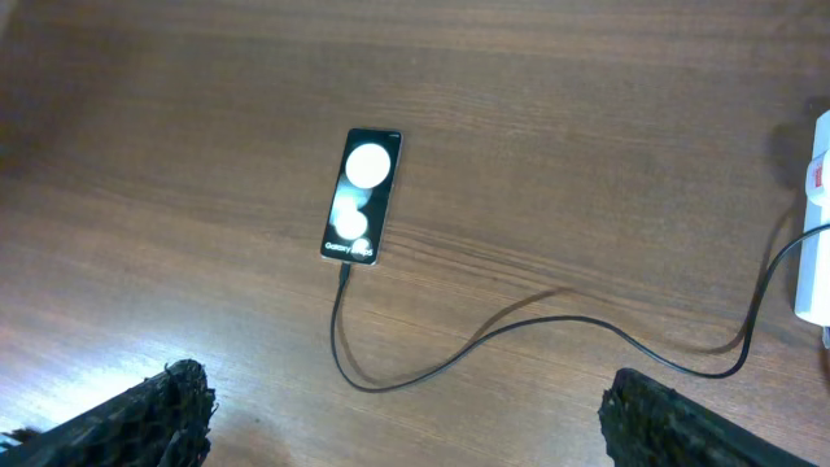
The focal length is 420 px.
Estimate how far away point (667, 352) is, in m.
0.402
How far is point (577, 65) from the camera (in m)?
0.492
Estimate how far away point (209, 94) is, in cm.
60.8
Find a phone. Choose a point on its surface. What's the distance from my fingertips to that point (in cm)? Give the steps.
Where the fingertips would meet: at (410, 386), depth ≈ 9.5 cm
Phone: at (353, 234), depth ≈ 49.6 cm
Ahead = object depth - fingertip depth = 49.6 - 9.5 = 40.1 cm
Right of the fingertips ≈ -6.8 cm
Down from the fingertips ≈ -3.2 cm
Total distance = sqrt(ahead^2 + right^2 + down^2) = sqrt(40.1^2 + (-6.8)^2 + (-3.2)^2) = 40.8 cm
